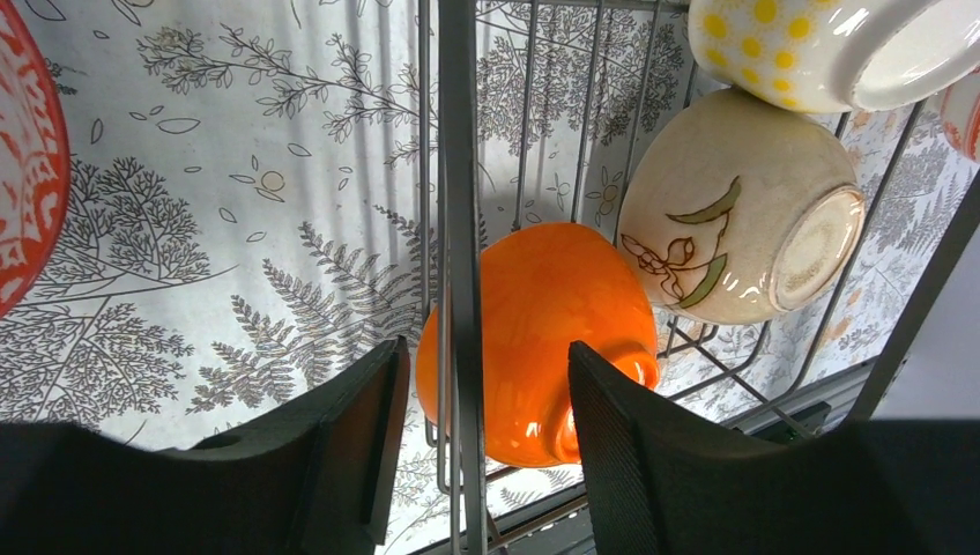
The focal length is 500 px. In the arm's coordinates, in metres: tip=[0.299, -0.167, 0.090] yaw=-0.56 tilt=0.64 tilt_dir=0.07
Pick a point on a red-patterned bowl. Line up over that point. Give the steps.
Red-patterned bowl: at (35, 182)
Spot straight below the gripper: (389, 247)
Offset right in the image ≈ -0.091 m
Offset up in the image ≈ 0.057 m
Image right, in the arm's axes = (cos(yaw), sin(yaw)) = (cos(-0.56), sin(-0.56)) = (0.847, -0.531)
Image up, in the arm's axes = (-sin(yaw), cos(yaw)) = (0.531, 0.847)
Move = offset right × image right + offset up × image up = -0.091 × (0.847, -0.531) + 0.057 × (0.531, 0.847) = (-0.047, 0.097) m
New position = tip + move = (0.299, -0.167) + (-0.047, 0.097) = (0.252, -0.070) m
Distance to move = √((-0.047)² + 0.097²) = 0.108 m
Lined up already (within 0.02 m)? 0.108 ≥ 0.02, so no
